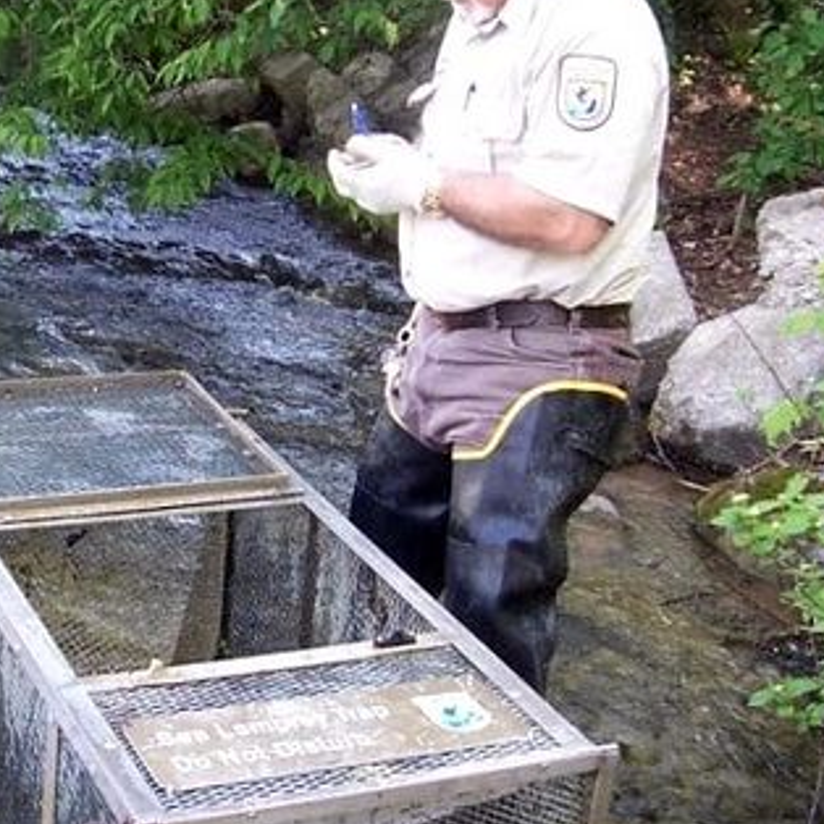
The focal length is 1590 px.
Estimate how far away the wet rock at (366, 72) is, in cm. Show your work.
Endpoints: (345, 85), (395, 60)
Real span ~ 34.4 cm
Span in pixels = sqrt((395 - 345)**2 + (85 - 60)**2) = 56 px
Depth = focal length * real span / span in pixels = 1590 * 34.4 / 56 = 976.7 cm
